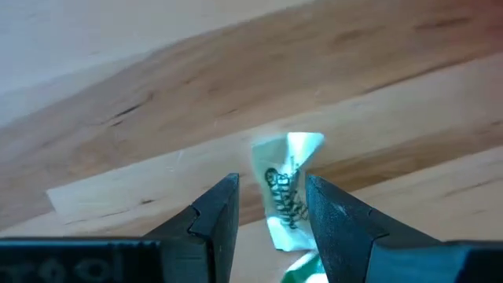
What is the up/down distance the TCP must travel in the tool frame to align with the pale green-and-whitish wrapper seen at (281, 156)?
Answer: 1.1 centimeters up
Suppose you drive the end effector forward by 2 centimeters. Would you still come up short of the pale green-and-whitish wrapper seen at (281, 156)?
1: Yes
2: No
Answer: 2: No
